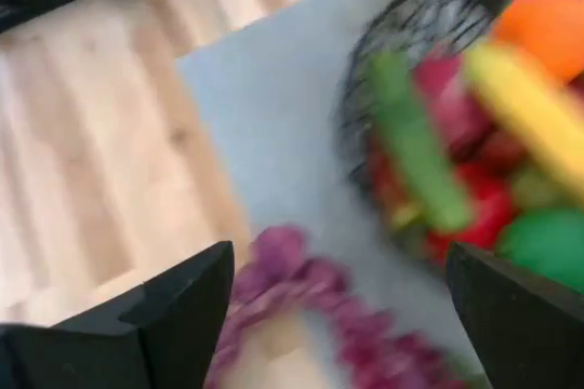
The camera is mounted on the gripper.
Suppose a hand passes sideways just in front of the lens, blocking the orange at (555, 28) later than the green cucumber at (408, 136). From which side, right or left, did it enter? left
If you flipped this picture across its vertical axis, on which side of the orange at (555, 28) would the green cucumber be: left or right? right
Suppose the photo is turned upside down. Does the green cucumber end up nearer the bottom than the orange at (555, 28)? no
